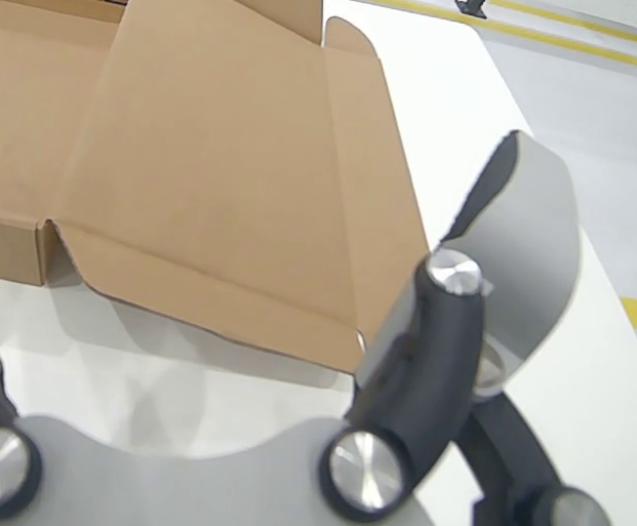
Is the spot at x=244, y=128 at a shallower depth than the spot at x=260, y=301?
nope
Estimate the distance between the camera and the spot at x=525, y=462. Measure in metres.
0.090 meters
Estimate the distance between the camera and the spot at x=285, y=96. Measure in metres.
0.407 meters
